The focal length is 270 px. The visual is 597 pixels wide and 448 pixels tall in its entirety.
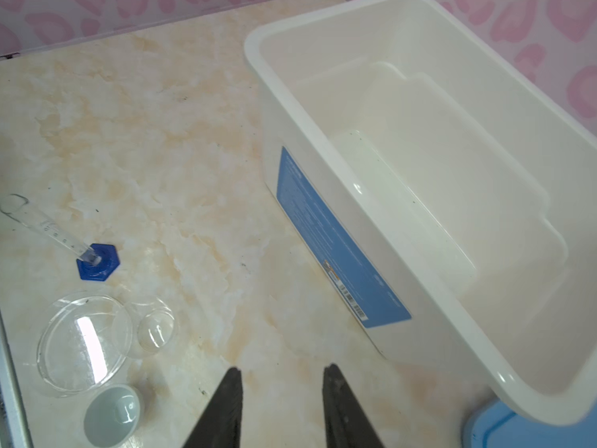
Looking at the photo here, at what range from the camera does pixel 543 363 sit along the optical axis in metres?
0.179

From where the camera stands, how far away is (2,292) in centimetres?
25.4

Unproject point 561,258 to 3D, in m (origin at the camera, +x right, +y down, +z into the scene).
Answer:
(0.262, 0.032, 0.285)

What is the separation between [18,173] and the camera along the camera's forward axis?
30.6cm

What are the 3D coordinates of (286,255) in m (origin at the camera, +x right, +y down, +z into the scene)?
(-0.017, 0.037, 0.336)

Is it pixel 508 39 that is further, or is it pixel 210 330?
pixel 508 39

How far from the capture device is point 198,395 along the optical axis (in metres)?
0.256

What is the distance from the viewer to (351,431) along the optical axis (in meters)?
0.065

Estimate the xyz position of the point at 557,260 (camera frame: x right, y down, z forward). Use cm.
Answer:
(26.1, 3.4, 28.8)

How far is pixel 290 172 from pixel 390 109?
0.667 ft

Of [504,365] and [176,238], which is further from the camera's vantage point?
[176,238]

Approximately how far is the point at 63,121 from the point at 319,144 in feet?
1.245

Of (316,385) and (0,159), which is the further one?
(0,159)

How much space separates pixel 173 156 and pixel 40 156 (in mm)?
161

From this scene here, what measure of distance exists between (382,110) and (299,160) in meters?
0.216

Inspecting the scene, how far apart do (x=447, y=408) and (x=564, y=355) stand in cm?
16.9

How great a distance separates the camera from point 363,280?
0.247 metres

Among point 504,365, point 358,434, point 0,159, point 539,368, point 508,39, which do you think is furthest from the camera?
point 508,39

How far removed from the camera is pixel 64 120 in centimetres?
34.7

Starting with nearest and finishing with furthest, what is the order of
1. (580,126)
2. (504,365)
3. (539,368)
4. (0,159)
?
(504,365)
(539,368)
(580,126)
(0,159)

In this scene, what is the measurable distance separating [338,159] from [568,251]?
0.268 meters

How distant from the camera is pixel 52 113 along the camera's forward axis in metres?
0.348

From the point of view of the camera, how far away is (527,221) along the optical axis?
1.017 ft
